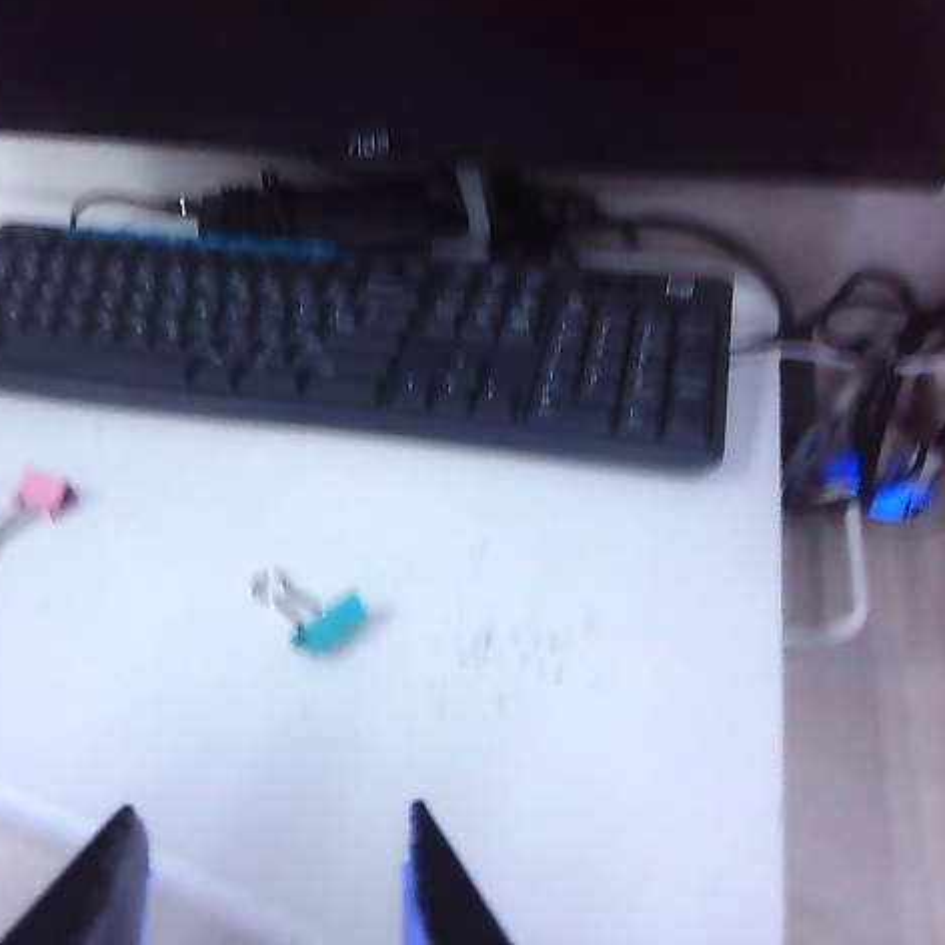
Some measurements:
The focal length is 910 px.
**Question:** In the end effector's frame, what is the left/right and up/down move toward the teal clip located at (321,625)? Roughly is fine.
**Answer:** Shift 1 centimetre left and 13 centimetres down.

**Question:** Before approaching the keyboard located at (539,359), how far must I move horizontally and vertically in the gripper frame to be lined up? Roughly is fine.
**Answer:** It's 8 centimetres right and 10 centimetres down.

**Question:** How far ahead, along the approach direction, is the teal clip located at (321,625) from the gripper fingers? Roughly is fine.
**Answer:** About 18 centimetres, forward only.

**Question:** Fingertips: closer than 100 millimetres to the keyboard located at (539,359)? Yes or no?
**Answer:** no

